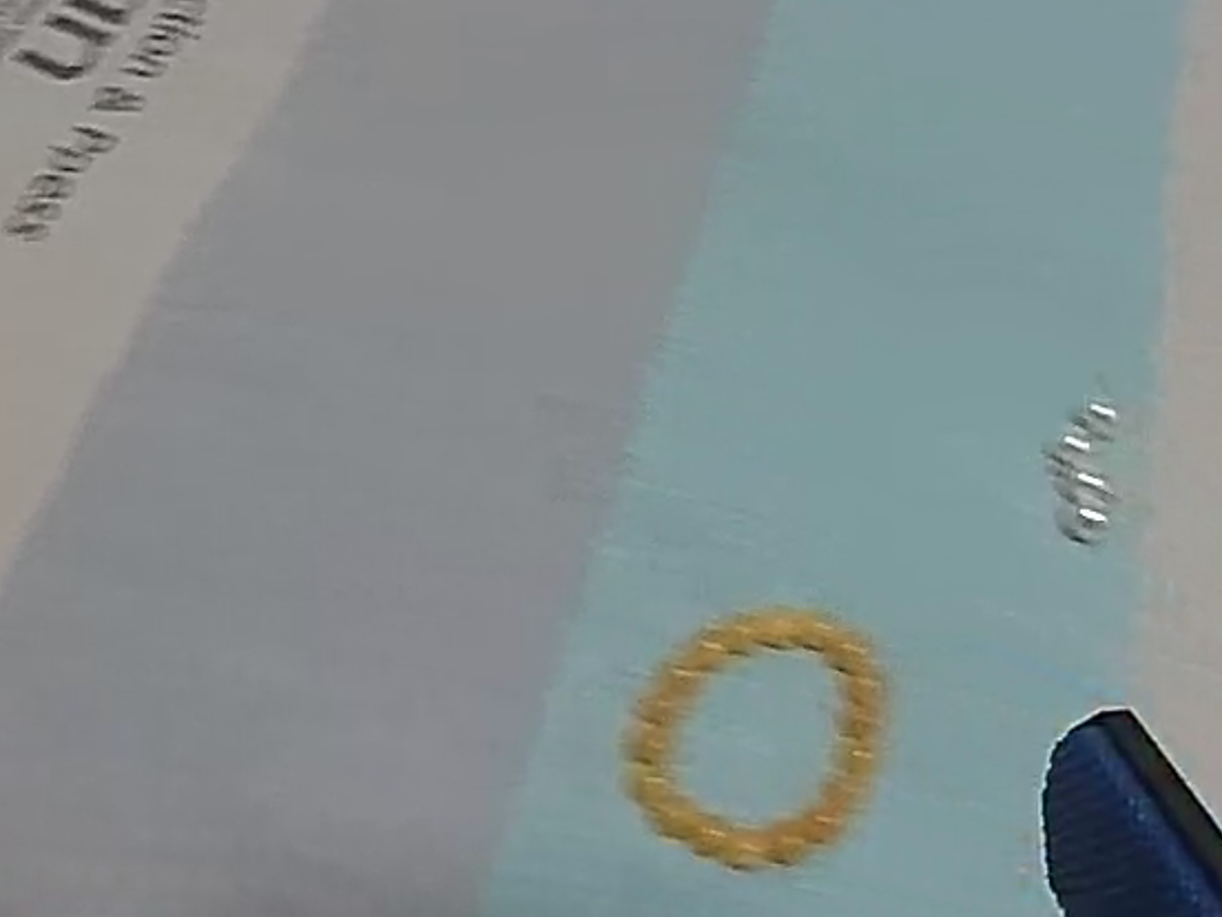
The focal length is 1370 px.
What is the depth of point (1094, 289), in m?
0.395
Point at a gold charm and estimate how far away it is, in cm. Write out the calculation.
Position in the image: (651, 758)
Endpoints: (644, 689), (871, 779)
Span in the image = √((871 − 644)² + (779 − 689)²) = 244 px
True span ≈ 6.1 cm
Distance = focal length × true span / span in the image = 1370 × 6.1 / 244 = 34.2 cm
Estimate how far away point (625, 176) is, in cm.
41.9
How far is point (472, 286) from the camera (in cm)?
39.7
